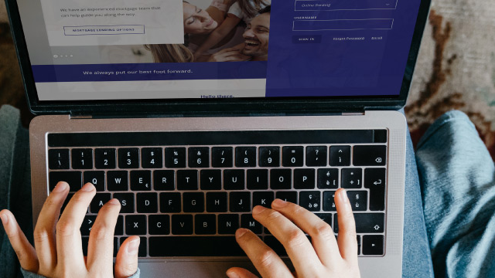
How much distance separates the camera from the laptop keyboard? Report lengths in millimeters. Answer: Depth: 514 mm.
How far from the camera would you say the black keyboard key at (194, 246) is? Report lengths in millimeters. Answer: It's 524 mm away.
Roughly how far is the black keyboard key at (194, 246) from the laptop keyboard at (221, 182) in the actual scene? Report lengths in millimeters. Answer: It comes to 59 mm.
